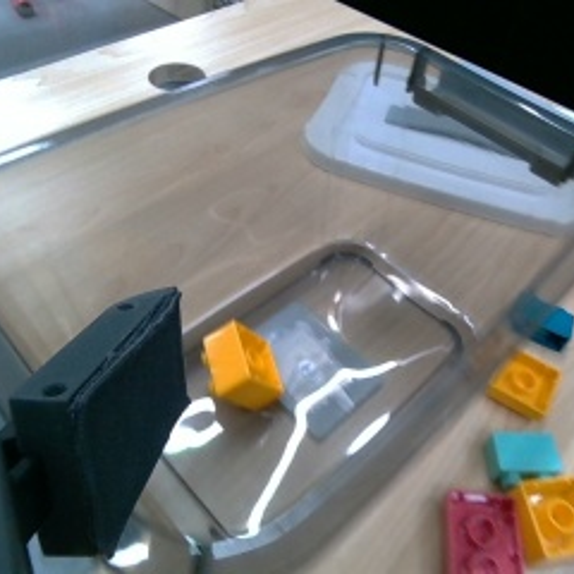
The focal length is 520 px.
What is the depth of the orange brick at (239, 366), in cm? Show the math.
Physical span ≈ 4.4 cm
Endpoints: (226, 323), (253, 410)
Span in the image = sqrt((253 - 226)^2 + (410 - 323)^2) = 91 px
Distance from the camera = focal length * physical span / span in the image = 520 * 4.4 / 91 = 25.1 cm
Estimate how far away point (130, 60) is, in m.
0.47
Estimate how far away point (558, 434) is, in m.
0.28
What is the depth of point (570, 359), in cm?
30.7
